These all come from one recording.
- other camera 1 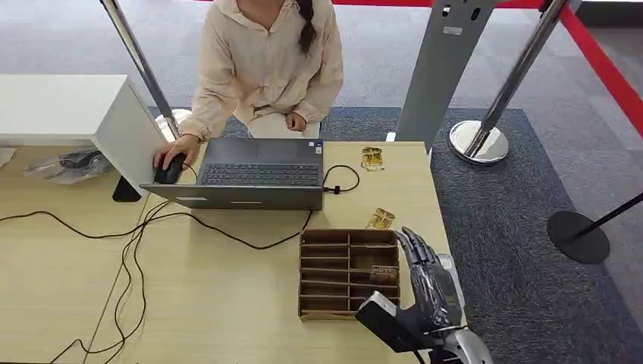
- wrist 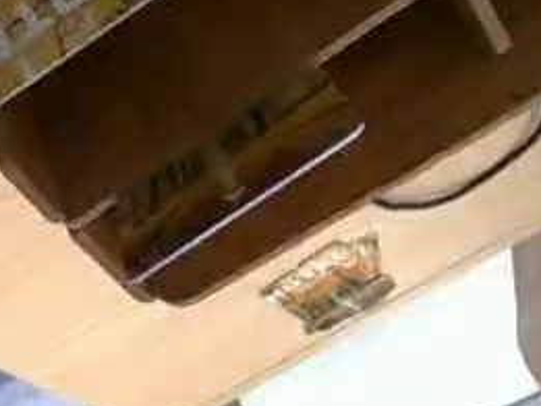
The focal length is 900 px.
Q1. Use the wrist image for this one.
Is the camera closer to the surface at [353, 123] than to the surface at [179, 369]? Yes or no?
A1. yes

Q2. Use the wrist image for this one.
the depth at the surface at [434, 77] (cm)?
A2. 22.5 centimeters

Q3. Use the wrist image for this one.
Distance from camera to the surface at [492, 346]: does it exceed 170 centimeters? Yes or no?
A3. yes

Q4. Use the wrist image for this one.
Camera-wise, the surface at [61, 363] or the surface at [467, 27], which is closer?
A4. the surface at [467, 27]

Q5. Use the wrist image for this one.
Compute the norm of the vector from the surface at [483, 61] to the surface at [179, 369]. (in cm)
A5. 37.5 centimeters

